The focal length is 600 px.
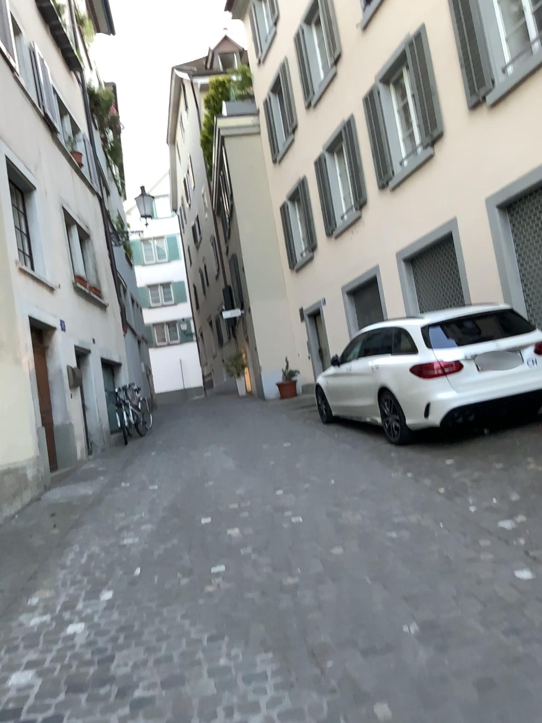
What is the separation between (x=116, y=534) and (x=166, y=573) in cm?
115

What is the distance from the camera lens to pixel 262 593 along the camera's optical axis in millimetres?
3180

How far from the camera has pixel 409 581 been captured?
10.1ft

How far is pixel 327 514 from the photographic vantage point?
14.4 ft

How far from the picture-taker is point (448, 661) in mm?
2312

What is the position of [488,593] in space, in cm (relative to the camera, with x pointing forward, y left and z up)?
(283, -102, -112)

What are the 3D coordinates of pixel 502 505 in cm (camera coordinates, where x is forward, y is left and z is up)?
(402, -155, -101)

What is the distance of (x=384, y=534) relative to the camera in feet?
12.6

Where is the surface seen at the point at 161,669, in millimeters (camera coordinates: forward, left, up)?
(2523, 455, -1320)

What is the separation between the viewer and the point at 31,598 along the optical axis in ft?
11.6

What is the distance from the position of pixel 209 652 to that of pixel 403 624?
0.86 meters

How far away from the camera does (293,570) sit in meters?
3.44

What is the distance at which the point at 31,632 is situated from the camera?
10.0ft

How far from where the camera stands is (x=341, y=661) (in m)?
2.42
